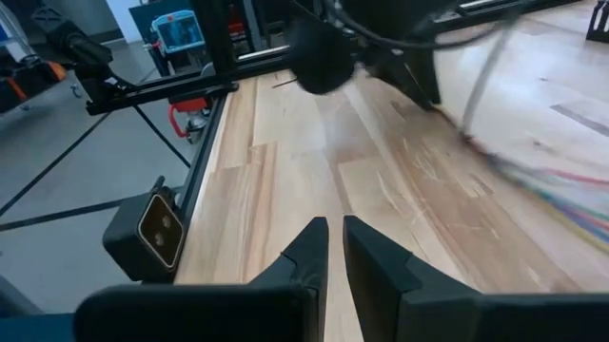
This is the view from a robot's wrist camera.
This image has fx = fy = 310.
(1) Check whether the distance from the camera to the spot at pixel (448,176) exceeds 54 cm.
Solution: No
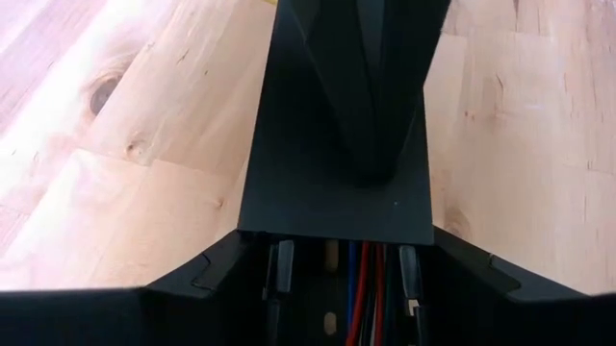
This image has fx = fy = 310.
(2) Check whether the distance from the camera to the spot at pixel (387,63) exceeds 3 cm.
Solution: Yes
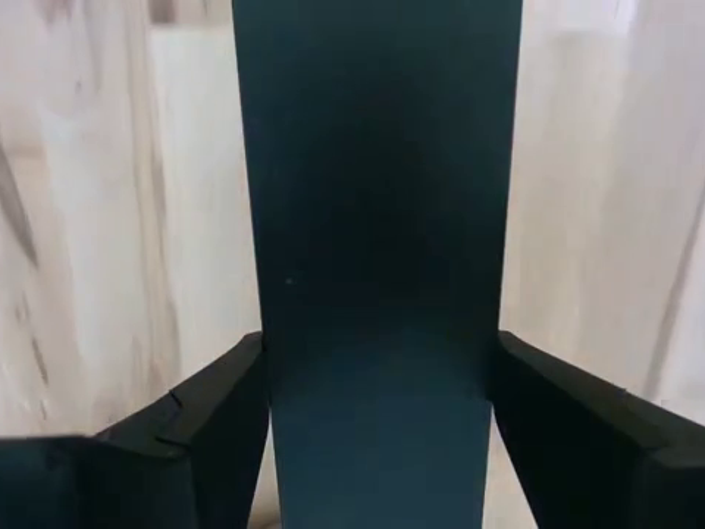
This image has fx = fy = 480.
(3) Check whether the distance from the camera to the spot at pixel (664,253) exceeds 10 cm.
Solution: Yes
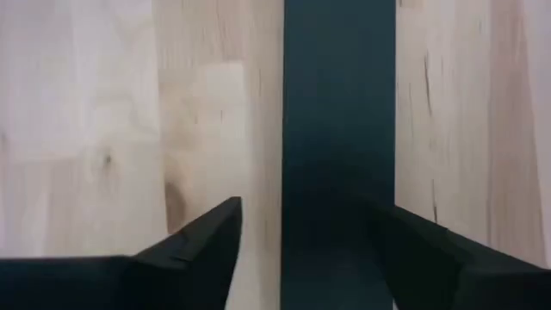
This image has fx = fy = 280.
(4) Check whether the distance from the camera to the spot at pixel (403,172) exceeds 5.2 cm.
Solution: Yes
